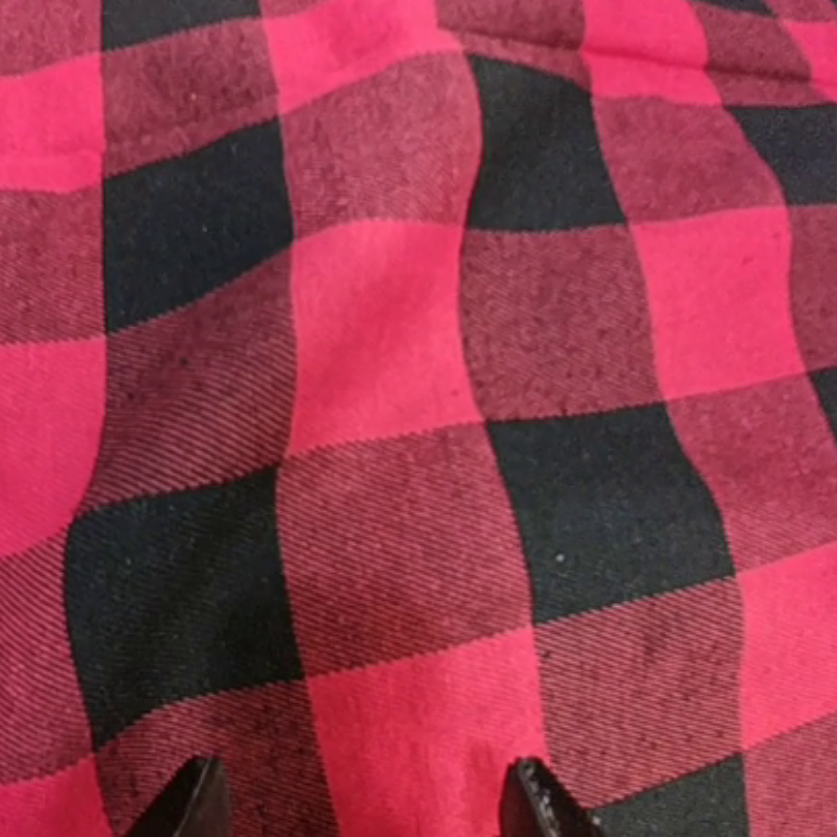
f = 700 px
### tool tip to the plaid cloth at (364, 373), distance please
I need it in centimeters. Write numbers in words.
seven centimetres

